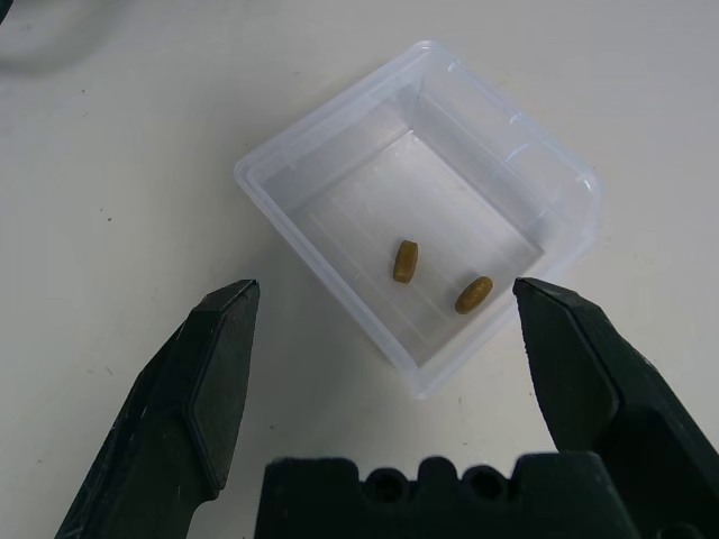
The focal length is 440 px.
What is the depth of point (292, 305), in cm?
19.0
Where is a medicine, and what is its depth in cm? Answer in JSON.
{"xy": [407, 259], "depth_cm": 18.8}
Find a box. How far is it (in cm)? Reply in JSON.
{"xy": [416, 212], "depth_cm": 20.7}
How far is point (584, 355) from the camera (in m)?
0.09
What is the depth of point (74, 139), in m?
0.23
